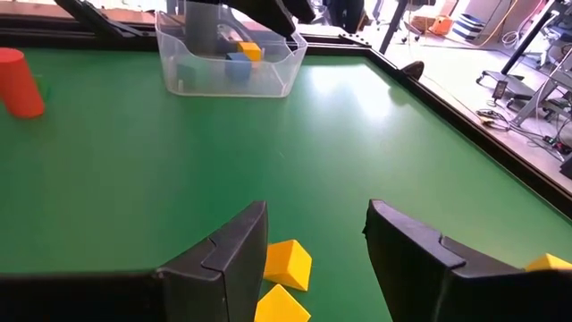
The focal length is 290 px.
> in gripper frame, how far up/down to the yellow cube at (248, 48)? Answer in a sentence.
For the arm to point straight at the yellow cube at (248, 48), its up/down shift in gripper coordinates is 6.3 centimetres up.
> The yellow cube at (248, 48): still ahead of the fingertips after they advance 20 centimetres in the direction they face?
yes
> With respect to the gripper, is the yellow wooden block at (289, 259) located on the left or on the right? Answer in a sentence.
With respect to the fingers, the yellow wooden block at (289, 259) is located on the left.
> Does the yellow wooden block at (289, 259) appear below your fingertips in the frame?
Yes.
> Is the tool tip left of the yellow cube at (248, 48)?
no
